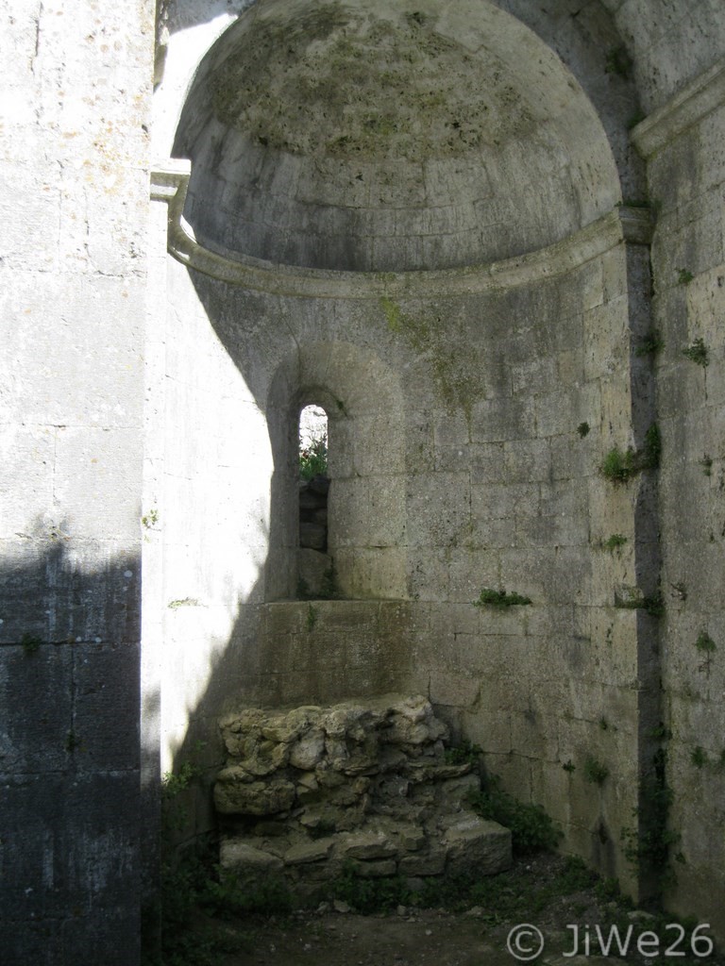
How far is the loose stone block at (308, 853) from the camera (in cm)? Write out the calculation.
Endpoints: (283, 858), (331, 848)
True size ≈ 37.2 cm
Size in pixels = sqrt((331 - 283)^2 + (858 - 848)^2) = 49 px
Focal length ≈ 950 px
Depth = focal length * true size / size in pixels = 950 * 37.2 / 49 = 721.2 cm
